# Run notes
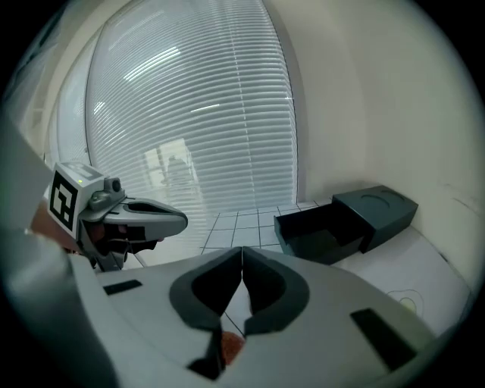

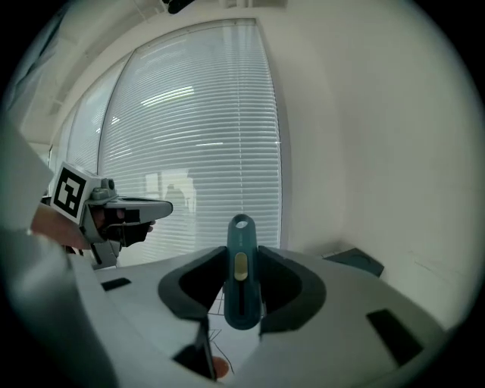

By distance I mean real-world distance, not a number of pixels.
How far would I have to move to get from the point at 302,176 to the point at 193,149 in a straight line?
~0.436 m
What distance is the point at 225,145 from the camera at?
~0.425 m
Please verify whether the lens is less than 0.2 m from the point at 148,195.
no
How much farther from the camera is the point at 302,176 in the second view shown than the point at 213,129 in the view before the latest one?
0.054 m
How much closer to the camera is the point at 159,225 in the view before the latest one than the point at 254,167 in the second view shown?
0.317 m
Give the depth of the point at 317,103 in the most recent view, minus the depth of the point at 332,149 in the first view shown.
0.062 m
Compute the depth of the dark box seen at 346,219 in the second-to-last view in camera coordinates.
~0.203 m
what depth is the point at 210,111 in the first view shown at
~0.316 m
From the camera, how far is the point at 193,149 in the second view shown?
~0.427 m
